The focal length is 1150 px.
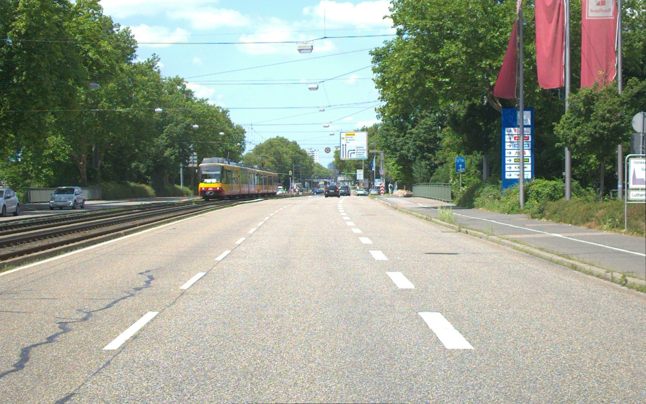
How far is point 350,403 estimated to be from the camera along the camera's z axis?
307 inches

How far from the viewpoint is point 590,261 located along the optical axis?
805 inches

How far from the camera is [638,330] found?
1182cm

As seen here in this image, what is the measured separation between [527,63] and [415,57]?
27.1 ft

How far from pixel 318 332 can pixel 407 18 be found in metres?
46.9

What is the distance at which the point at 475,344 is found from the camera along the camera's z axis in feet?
35.0

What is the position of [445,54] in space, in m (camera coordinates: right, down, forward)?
(5.99, -6.84, 55.27)

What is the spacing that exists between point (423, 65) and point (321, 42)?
24.0 feet

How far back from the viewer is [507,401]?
7993mm

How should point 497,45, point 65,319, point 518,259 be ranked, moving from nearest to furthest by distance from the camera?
point 65,319, point 518,259, point 497,45

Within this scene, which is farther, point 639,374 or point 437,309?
point 437,309

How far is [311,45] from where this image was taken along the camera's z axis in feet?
161

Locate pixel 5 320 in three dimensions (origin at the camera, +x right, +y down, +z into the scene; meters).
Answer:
(-3.40, 1.30, 12.40)

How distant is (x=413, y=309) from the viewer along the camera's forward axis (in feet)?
44.7

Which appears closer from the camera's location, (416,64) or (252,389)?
(252,389)

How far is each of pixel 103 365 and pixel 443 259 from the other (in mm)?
13377

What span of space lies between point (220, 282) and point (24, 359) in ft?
24.7

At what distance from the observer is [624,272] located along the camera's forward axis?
17.8 m

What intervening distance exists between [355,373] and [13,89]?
72.6 m

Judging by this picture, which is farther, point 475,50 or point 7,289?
point 475,50

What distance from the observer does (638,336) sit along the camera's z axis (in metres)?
11.3

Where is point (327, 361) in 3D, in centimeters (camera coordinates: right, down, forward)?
(6, 136, 970)

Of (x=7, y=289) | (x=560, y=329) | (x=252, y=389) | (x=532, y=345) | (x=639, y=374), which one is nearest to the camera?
(x=252, y=389)
